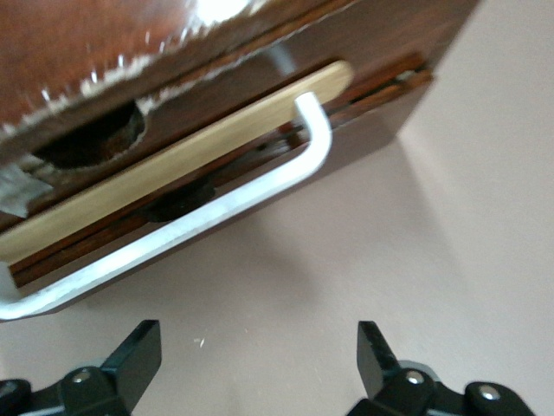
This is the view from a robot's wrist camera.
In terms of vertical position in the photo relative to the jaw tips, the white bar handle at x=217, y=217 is further up.
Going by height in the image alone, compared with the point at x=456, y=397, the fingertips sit higher.
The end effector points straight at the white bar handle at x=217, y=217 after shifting 1.6 cm left and 6.1 cm up.
